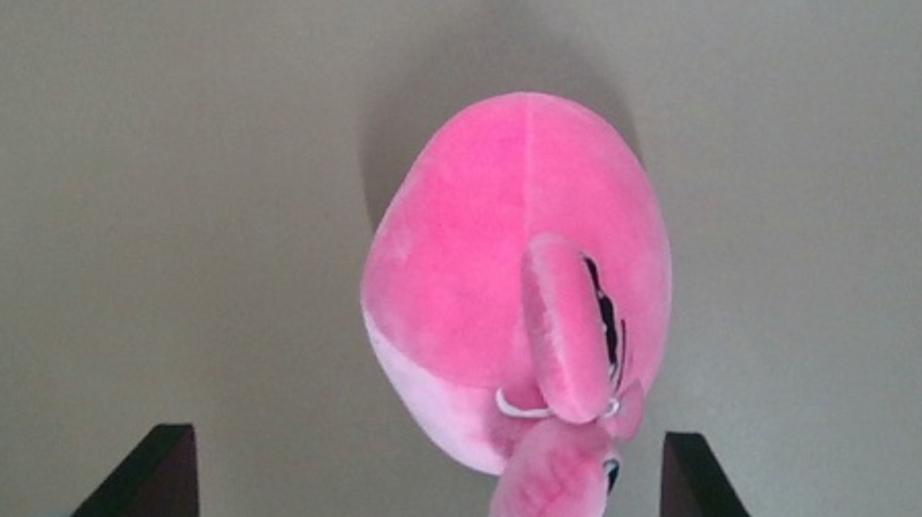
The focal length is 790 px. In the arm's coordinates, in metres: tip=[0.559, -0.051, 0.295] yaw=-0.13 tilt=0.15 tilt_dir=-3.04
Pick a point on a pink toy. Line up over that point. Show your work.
Pink toy: at (517, 283)
Spot straight below the gripper: (503, 309)
Error right in the picture ≈ 0.006 m
Error up in the picture ≈ 0.010 m
Picture right, in the arm's axes = (cos(yaw), sin(yaw)) = (cos(-0.13), sin(-0.13)) = (0.992, -0.130)
Picture up, in the arm's axes = (-sin(yaw), cos(yaw)) = (0.130, 0.992)
Move = error right · picture right + error up · picture up = 0.006 · (0.992, -0.130) + 0.010 · (0.130, 0.992) = (0.007, 0.009) m
Goal = tip + move = (0.559, -0.051) + (0.007, 0.009) = (0.566, -0.042) m
Distance to move = √(0.007² + 0.009²) = 0.011 m
Lined up before the move (within 0.02 m)? 0.011 < 0.02, so yes
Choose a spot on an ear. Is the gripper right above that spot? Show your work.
Ear: at (562, 314)
Spot straight below the gripper: (503, 309)
Error right in the picture ≈ 0.023 m
Error up in the picture ≈ 0.007 m
Picture right, in the arm's axes = (cos(yaw), sin(yaw)) = (cos(-0.13), sin(-0.13)) = (0.992, -0.130)
Picture up, in the arm's axes = (-sin(yaw), cos(yaw)) = (0.130, 0.992)
Move = error right · picture right + error up · picture up = 0.023 · (0.992, -0.130) + 0.007 · (0.130, 0.992) = (0.024, 0.004) m
Goal = tip + move = (0.559, -0.051) + (0.024, 0.004) = (0.583, -0.047) m
Distance to move = √(0.024² + 0.004²) = 0.024 m
Lined up (within 0.02 m)? 0.024 ≥ 0.02, so no
